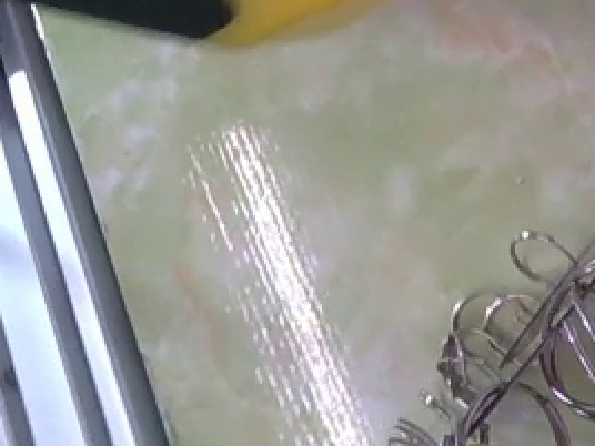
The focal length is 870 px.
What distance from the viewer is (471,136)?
281 mm

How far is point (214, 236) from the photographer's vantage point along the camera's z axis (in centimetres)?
31.4

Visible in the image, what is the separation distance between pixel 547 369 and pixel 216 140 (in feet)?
0.46

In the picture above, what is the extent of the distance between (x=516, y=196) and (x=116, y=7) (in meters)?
0.20

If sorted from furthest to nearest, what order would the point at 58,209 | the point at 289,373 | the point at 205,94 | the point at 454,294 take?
the point at 58,209 → the point at 205,94 → the point at 289,373 → the point at 454,294

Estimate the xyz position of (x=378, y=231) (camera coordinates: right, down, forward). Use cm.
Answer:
(2.7, 0.3, 29.0)

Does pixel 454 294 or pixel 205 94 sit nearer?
pixel 454 294

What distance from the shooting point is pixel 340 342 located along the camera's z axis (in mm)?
291

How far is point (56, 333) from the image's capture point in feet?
1.10

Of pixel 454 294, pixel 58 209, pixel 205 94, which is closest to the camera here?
pixel 454 294

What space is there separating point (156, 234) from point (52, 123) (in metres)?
0.07

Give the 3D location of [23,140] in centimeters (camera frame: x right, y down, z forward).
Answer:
(-10.4, -3.3, 35.5)

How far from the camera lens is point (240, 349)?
305 mm

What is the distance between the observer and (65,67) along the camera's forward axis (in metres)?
0.35

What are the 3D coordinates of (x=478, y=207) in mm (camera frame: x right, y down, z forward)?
(59, -5, 277)

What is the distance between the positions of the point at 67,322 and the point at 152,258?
42 mm

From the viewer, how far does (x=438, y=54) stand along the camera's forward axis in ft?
0.94

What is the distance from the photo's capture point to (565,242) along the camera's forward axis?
0.27m

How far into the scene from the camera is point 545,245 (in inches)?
10.52

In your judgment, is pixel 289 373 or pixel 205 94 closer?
pixel 289 373

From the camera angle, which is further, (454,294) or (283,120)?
(283,120)

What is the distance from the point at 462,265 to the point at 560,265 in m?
0.03

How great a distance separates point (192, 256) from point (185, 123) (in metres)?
0.05
